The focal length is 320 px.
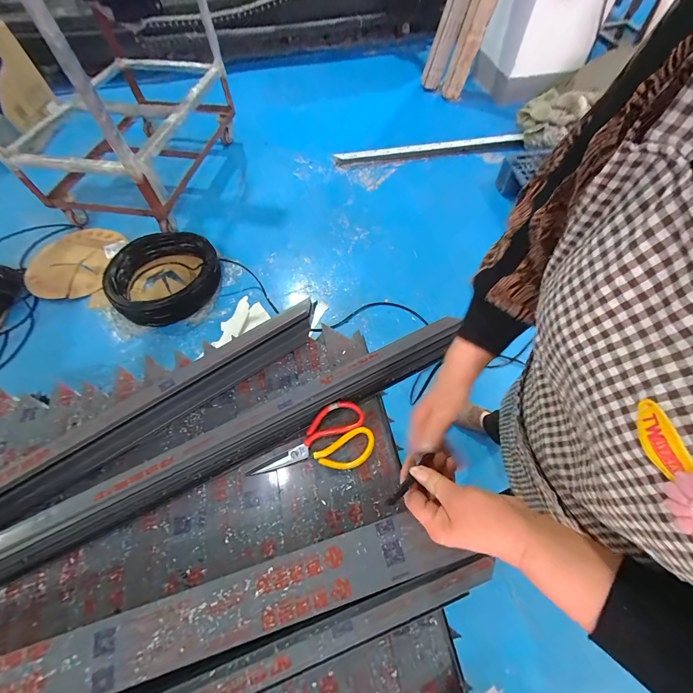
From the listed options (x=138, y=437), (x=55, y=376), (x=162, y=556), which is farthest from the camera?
(x=55, y=376)

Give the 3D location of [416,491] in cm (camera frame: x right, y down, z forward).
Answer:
(7.1, 14.8, 32.7)

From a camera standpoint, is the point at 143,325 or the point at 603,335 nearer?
the point at 603,335

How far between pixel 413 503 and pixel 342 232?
1503 millimetres

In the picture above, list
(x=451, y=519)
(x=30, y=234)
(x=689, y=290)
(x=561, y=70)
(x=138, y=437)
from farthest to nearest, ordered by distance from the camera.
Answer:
1. (x=561, y=70)
2. (x=30, y=234)
3. (x=138, y=437)
4. (x=451, y=519)
5. (x=689, y=290)

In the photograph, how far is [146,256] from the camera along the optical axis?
147.1 cm

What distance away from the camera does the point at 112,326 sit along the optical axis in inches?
52.38

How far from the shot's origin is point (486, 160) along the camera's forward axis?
1791 millimetres

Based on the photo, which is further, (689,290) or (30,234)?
(30,234)

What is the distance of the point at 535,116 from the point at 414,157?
708 mm

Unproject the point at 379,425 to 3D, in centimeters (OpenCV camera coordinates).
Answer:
(5.8, 13.8, 56.0)

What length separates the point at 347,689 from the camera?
0.40m

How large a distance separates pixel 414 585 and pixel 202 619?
10.05 inches

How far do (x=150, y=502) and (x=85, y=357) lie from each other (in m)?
1.09

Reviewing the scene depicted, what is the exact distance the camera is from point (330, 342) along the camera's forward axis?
63.7 cm

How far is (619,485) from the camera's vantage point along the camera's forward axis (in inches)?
8.06

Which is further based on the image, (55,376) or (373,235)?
(373,235)

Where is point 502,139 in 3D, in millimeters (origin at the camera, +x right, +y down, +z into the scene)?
(885, -1173, 1811)

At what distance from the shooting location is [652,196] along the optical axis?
0.18 m

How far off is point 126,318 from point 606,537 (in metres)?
1.61

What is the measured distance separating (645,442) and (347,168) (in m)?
2.04

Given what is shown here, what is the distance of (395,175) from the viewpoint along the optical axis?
6.045 ft

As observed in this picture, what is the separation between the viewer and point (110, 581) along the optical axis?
45.5cm
